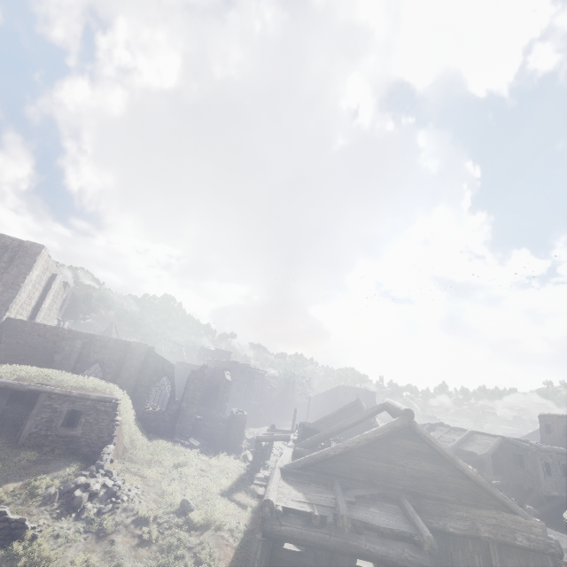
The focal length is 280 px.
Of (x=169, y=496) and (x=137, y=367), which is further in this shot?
(x=137, y=367)

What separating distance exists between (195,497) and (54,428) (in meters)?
7.84

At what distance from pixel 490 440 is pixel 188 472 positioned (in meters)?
24.6

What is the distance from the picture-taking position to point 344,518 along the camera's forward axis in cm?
806

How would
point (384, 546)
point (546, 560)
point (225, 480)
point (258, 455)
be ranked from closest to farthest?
point (384, 546)
point (546, 560)
point (225, 480)
point (258, 455)

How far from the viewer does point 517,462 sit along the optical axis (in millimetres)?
28047

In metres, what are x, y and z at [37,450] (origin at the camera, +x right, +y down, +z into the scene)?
(-11.69, 7.94, 13.48)

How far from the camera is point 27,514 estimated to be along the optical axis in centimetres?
1003

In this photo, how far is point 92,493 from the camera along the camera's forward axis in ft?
37.1

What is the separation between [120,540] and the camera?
998 cm

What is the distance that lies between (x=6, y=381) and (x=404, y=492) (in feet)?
61.5

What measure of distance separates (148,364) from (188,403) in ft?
15.6

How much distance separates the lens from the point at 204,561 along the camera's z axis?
999cm

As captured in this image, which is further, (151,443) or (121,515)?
(151,443)

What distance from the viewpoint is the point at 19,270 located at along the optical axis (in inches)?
861

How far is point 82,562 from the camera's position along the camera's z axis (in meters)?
8.80

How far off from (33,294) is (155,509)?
72.8 feet

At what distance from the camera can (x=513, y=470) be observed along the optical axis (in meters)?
22.8

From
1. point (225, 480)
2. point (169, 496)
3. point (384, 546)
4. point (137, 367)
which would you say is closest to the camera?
point (384, 546)

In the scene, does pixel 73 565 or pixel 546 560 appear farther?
pixel 546 560

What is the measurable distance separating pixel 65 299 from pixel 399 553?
2176 inches

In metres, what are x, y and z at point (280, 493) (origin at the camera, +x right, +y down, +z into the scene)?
(-0.10, 6.74, 9.12)

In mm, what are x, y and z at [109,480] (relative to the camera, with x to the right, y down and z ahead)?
(-7609, 8615, 12391)
